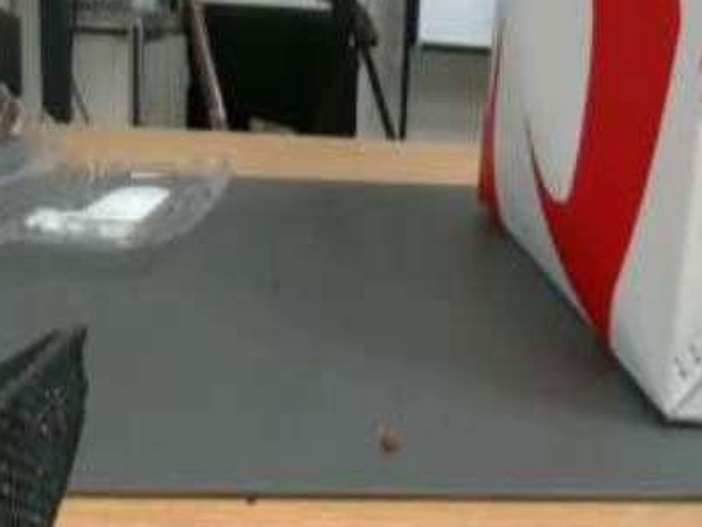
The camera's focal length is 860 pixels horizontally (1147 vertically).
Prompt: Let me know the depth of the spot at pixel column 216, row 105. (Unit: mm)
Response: Close to 2675 mm.

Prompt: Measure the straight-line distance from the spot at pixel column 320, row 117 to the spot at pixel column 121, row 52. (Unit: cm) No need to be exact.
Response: Approximately 83 cm.

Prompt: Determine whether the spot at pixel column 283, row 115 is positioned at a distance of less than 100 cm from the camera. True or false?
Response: false

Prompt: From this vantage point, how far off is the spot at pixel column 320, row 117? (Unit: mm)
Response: It's roughly 2557 mm from the lens.

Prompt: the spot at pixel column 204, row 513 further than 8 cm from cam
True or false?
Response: true

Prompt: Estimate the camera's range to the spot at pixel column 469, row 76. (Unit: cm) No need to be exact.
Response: Estimated at 275 cm.

